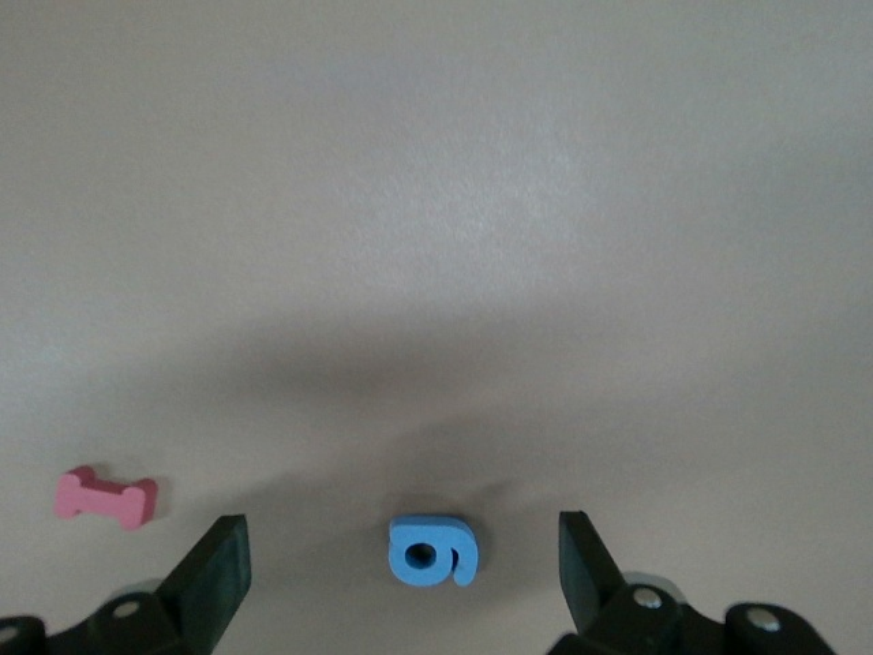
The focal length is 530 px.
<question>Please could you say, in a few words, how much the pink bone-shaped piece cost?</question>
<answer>Can't tell from the photo</answer>
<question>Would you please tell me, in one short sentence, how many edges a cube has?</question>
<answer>A cube has 12 edges.</answer>
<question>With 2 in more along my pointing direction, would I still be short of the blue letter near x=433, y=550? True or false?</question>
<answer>false</answer>
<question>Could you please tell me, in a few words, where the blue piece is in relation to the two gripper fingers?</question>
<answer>Between the two fingers</answer>
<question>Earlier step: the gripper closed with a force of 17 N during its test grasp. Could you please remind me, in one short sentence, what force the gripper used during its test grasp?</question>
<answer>The gripper used a force of 17 N.</answer>
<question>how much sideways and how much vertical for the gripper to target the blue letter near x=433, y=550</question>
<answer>right by 0.3 in, down by 1.1 in</answer>
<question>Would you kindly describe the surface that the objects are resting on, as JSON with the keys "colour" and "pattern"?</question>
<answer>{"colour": "greyish beige", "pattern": "plain"}</answer>
